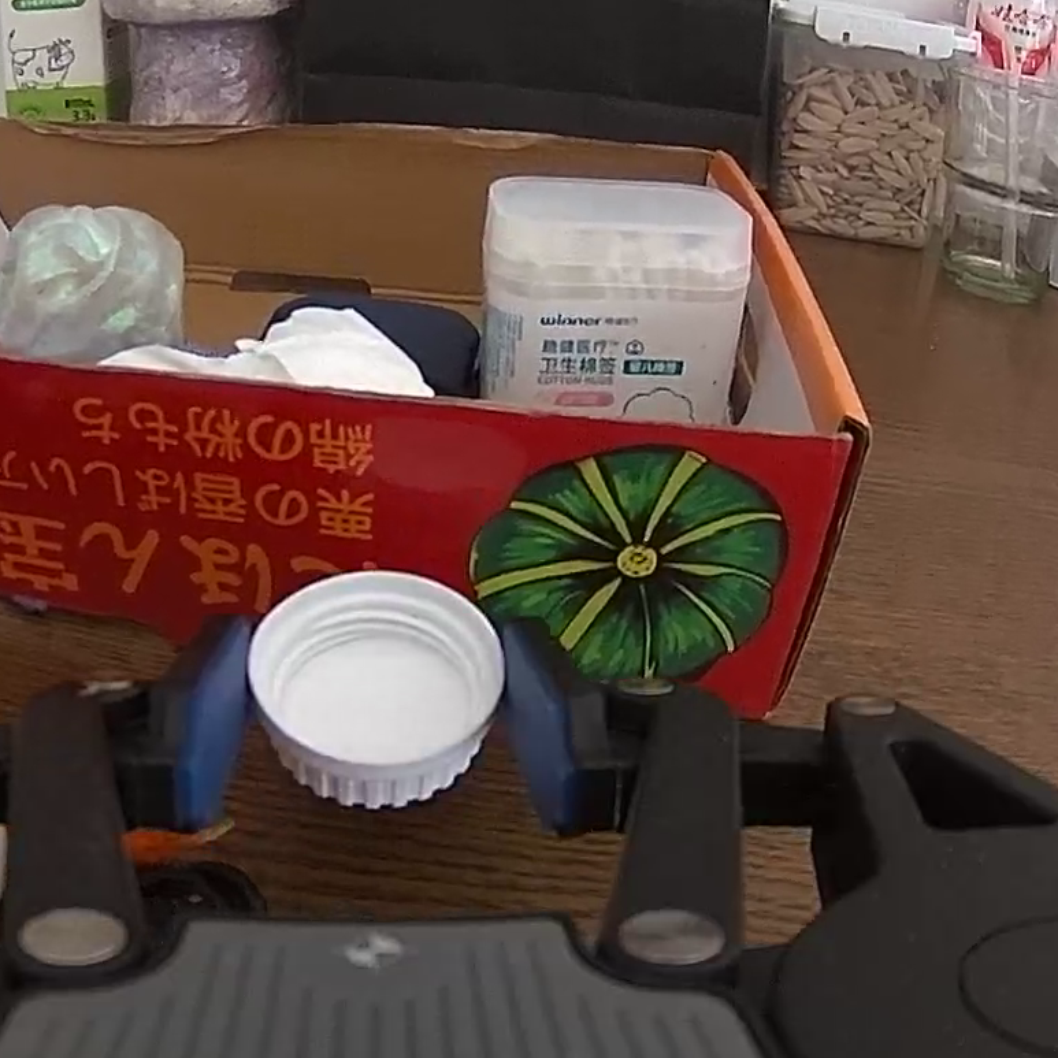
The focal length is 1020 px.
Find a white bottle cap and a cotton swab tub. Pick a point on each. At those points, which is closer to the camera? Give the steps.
White bottle cap: at (378, 695), depth: about 13.1 cm
Cotton swab tub: at (612, 300), depth: about 23.5 cm
Depths: 13.1 < 23.5
Answer: white bottle cap
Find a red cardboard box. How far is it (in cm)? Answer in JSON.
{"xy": [159, 505], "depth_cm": 19.8}
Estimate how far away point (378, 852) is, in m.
0.17
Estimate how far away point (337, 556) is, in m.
0.20
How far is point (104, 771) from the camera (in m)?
0.08
